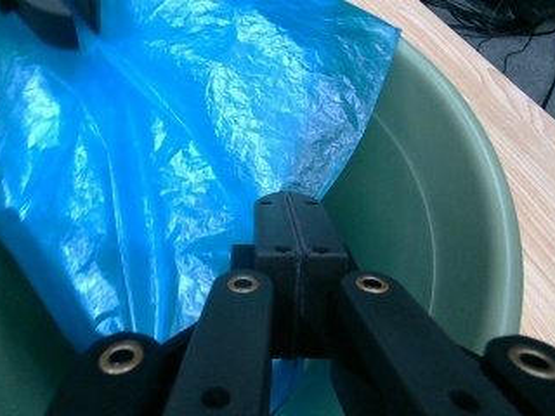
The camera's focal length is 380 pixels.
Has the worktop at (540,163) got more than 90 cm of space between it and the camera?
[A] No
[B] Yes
[A]
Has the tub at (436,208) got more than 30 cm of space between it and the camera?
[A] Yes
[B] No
[B]
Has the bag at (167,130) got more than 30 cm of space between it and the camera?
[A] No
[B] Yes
[A]
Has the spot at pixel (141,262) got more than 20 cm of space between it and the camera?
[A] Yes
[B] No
[B]
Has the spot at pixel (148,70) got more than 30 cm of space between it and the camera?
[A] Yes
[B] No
[B]
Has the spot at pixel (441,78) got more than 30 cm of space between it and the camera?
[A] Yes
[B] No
[B]
